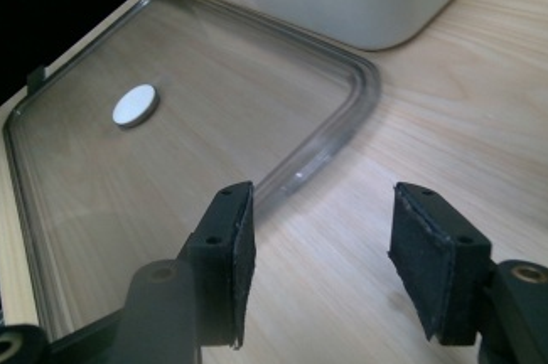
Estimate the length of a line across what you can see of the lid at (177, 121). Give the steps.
Physical span: about 21.4 cm
Endpoints: (24, 223), (310, 35)
Span in the image = sqrt((310 - 24)^2 + (223 - 35)^2) = 342 px
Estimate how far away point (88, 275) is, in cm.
19.0
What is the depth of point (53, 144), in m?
0.279
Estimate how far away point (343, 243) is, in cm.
14.5
